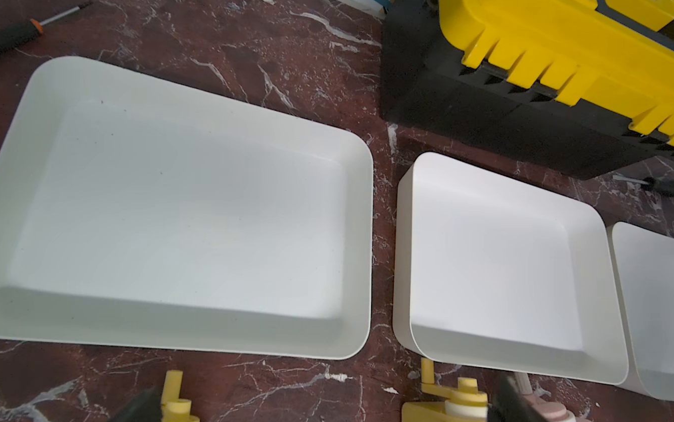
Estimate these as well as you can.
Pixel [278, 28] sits 375 mm from the camera.
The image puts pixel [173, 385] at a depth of 226 mm.
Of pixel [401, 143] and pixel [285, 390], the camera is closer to pixel [285, 390].
